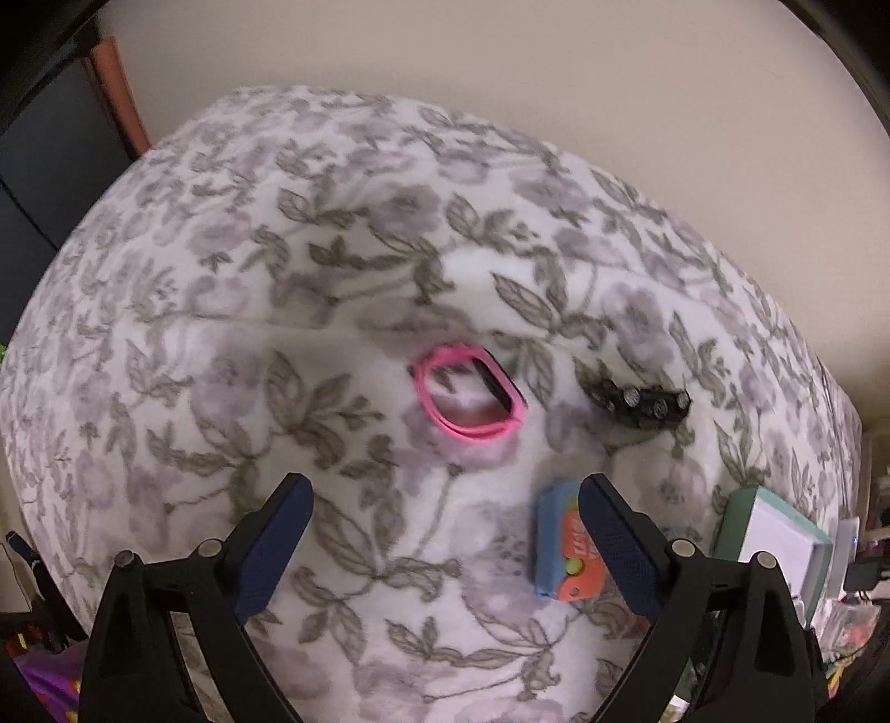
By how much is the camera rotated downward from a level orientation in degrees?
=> 68 deg
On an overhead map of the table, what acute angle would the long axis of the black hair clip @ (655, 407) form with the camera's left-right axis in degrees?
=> 12 deg
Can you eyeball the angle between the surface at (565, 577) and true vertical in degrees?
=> 86 deg
